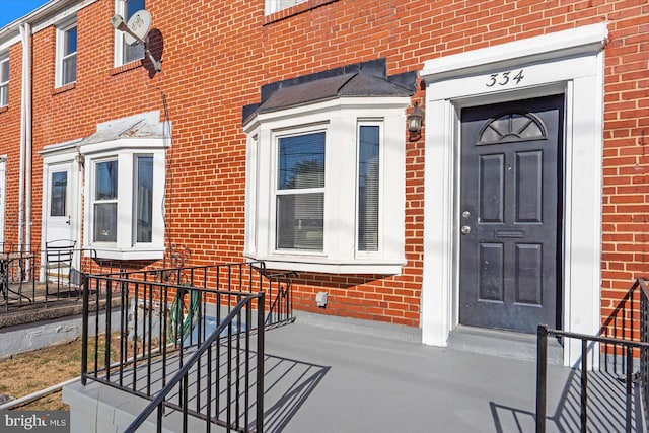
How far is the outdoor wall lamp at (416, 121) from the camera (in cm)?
403.1
